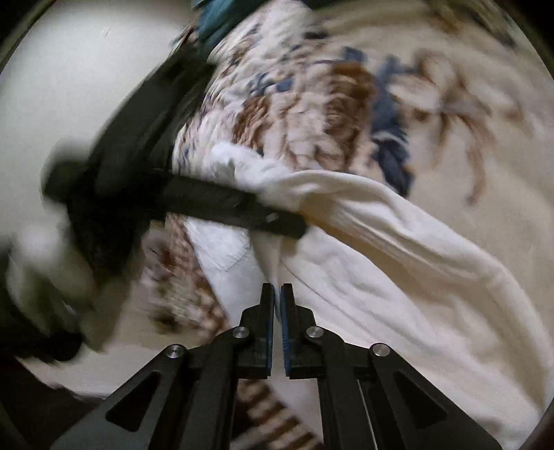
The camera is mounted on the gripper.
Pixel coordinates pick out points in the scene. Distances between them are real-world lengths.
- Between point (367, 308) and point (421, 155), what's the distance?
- Approximately 10.9 centimeters
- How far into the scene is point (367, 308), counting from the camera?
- Approximately 12.4 centimeters
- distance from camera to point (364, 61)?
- Approximately 14.8 centimeters
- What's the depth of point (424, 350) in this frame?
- Approximately 9.3 centimeters
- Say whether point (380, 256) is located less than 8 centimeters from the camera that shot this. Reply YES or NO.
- NO
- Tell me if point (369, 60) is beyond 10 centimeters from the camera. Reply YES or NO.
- YES
